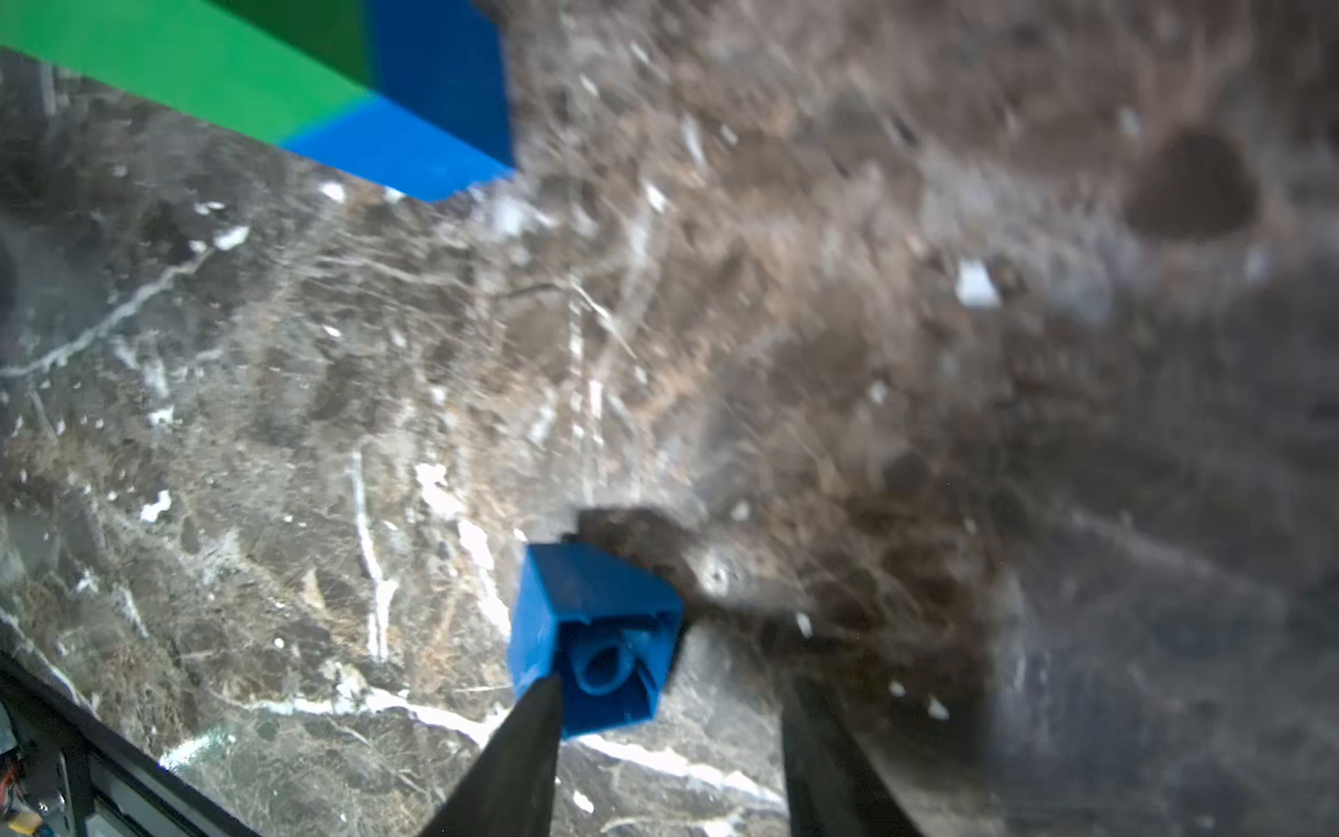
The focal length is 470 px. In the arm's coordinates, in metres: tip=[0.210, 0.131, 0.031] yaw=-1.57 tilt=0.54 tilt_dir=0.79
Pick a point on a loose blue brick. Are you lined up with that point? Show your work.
Loose blue brick: at (594, 629)
Going straight down, the gripper lands at: (702, 640)
Error right in the picture ≈ -0.020 m
Error up in the picture ≈ 0.006 m
Picture right, in the arm's axes = (cos(yaw), sin(yaw)) = (cos(-1.57), sin(-1.57)) = (0.001, -1.000)
Picture up, in the arm's axes = (-sin(yaw), cos(yaw)) = (1.000, 0.001)
Move = error right * picture right + error up * picture up = -0.020 * (0.001, -1.000) + 0.006 * (1.000, 0.001) = (0.006, 0.020) m
Goal = tip + move = (0.210, 0.131) + (0.006, 0.020) = (0.216, 0.151) m
Length of the move = sqrt(0.006^2 + 0.020^2) = 0.021 m
Lined up (within 0.02 m)? 0.021 >= 0.02, so no
